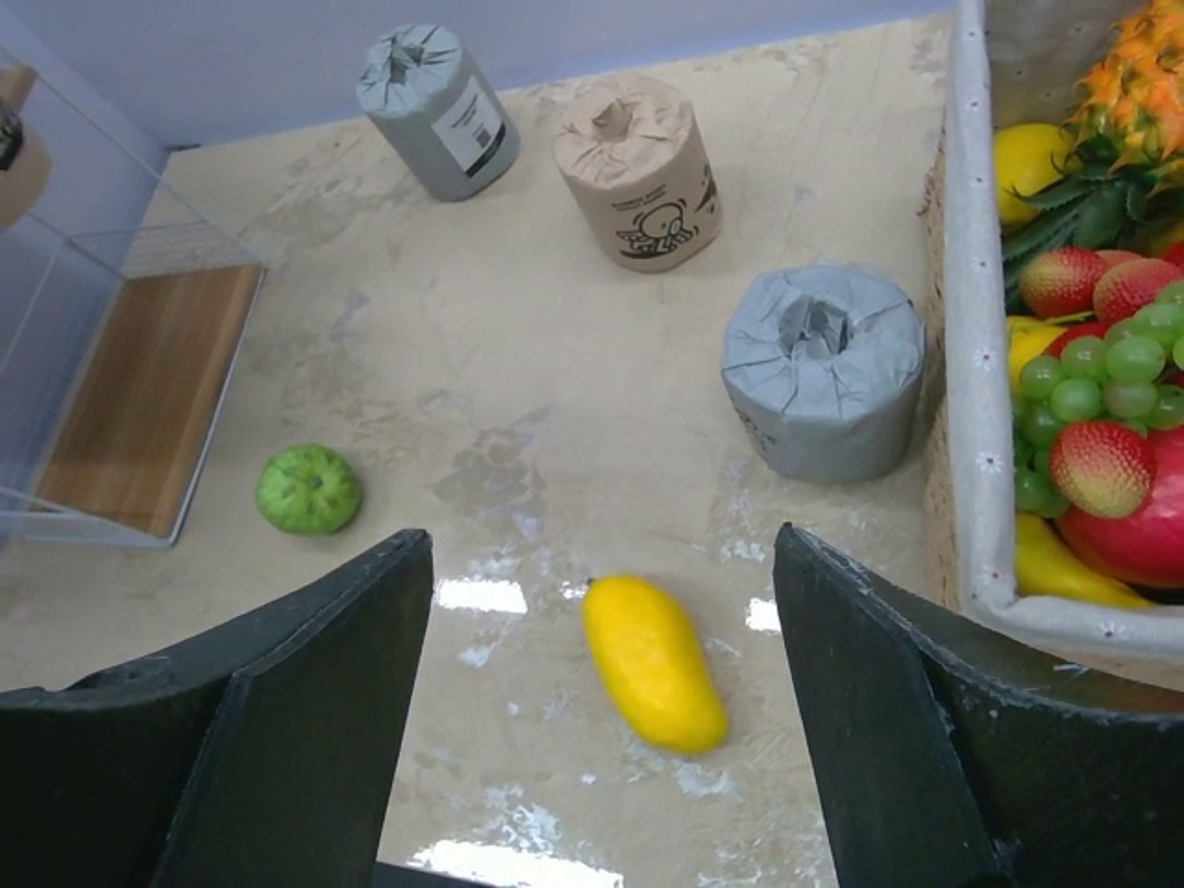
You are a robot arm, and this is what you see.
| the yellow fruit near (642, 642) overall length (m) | 0.112 |
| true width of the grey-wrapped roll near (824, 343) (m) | 0.107 |
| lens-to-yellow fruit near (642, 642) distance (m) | 0.432 |
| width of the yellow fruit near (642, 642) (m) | 0.061 |
